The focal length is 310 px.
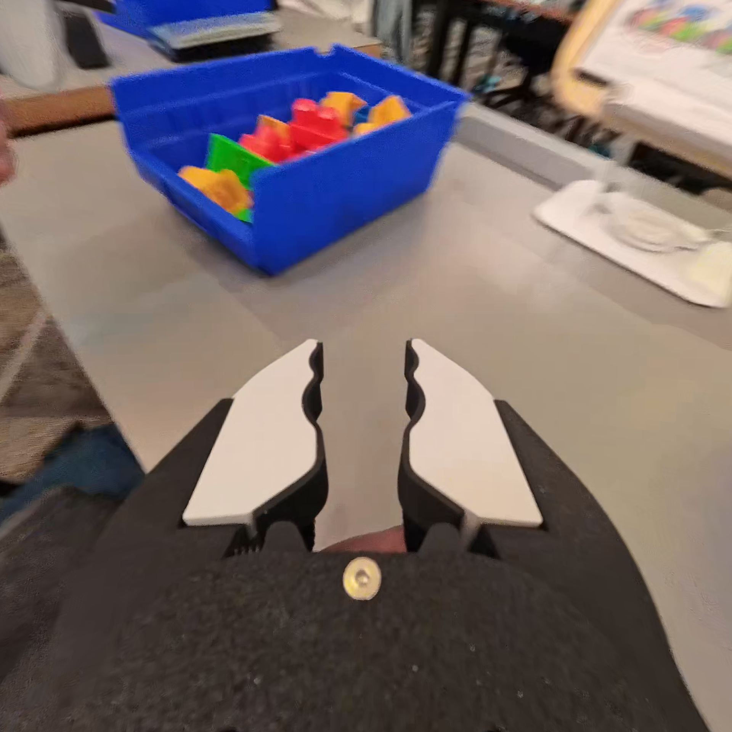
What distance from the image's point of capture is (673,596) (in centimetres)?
18.3

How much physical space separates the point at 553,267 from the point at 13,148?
67.2 centimetres

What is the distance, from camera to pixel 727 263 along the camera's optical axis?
0.374 m

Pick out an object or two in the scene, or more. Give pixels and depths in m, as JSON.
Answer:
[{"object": "bin", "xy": [336, 198], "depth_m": 0.290}, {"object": "blocks", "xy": [293, 134], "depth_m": 0.373}]

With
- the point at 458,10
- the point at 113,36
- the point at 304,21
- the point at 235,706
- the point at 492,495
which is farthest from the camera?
the point at 458,10

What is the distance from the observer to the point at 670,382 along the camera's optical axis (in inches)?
10.71

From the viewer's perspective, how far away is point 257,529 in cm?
6.3

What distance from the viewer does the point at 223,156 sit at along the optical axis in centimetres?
30.0

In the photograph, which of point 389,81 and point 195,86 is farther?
point 389,81

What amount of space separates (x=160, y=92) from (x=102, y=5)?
11.0 cm

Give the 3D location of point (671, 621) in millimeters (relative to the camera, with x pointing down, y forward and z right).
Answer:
(146, 176, 175)

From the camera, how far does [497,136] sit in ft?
1.760

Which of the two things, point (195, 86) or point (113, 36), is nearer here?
point (195, 86)

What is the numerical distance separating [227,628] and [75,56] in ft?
2.475

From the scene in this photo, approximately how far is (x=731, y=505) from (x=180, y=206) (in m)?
0.509

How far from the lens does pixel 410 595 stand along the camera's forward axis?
4.7cm

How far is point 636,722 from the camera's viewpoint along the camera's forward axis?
37 millimetres

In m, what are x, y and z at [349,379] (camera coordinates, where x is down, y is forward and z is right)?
(0.011, 0.245, -0.013)
